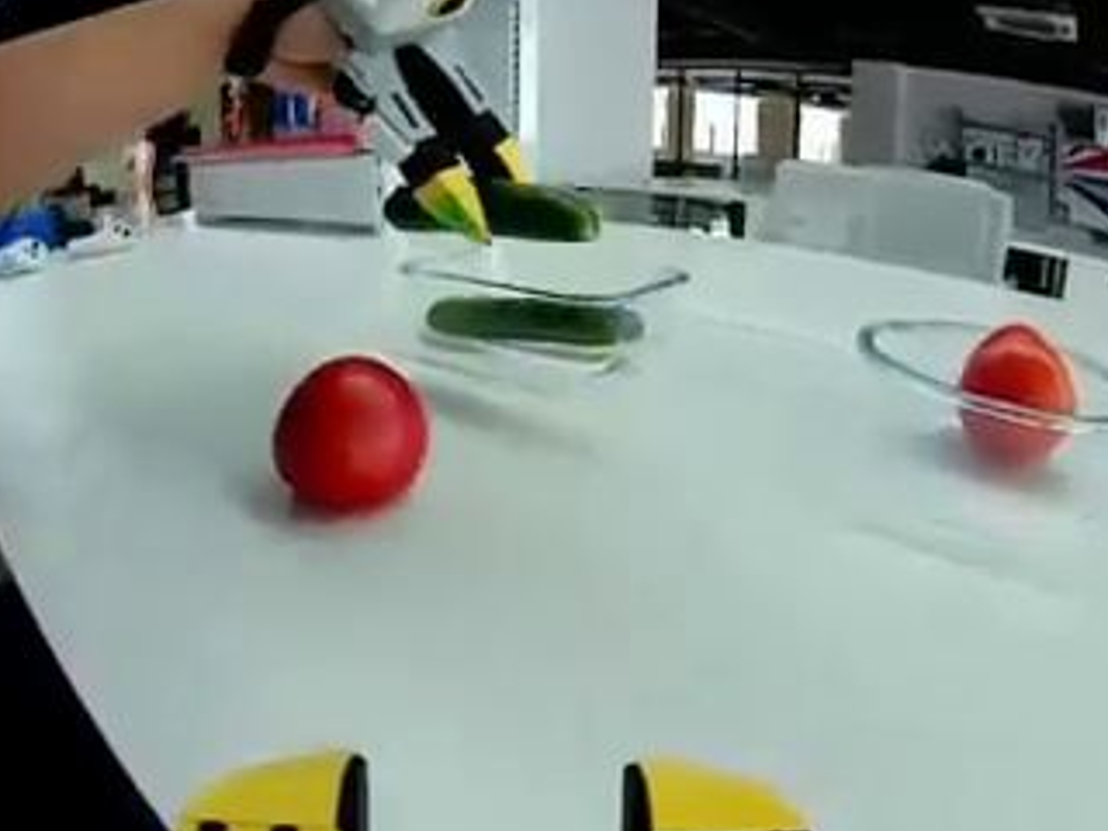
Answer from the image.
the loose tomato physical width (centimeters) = 7.3
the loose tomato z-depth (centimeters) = 30.0
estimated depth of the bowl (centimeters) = 32.7
